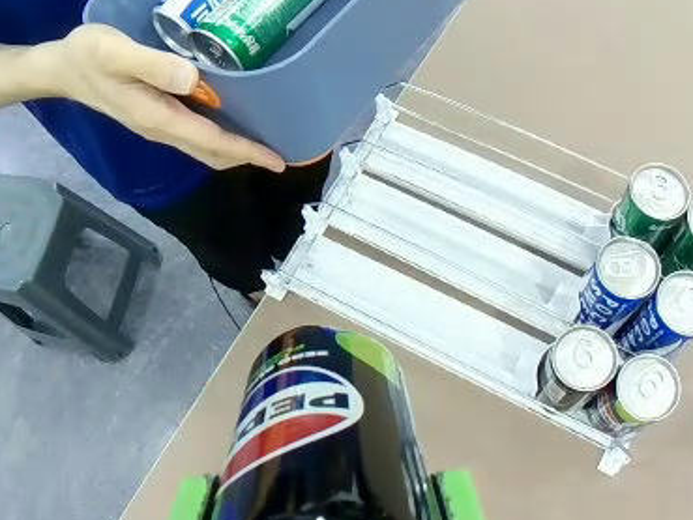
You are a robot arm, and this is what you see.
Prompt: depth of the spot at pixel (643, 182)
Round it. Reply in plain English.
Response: Along the camera's viewing axis, the spot at pixel (643, 182) is 51 centimetres out.

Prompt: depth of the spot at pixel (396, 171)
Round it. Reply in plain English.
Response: Along the camera's viewing axis, the spot at pixel (396, 171) is 70 centimetres out.

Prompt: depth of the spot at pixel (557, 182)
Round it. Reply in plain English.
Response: Along the camera's viewing axis, the spot at pixel (557, 182) is 67 centimetres out.

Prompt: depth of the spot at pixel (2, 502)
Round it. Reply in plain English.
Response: Along the camera's viewing axis, the spot at pixel (2, 502) is 157 centimetres out.

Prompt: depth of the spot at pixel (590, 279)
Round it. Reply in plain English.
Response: Along the camera's viewing axis, the spot at pixel (590, 279) is 51 centimetres out.

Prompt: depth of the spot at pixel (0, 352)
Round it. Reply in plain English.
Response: Along the camera's viewing axis, the spot at pixel (0, 352) is 173 centimetres out.

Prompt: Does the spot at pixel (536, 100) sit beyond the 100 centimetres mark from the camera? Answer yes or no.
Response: no

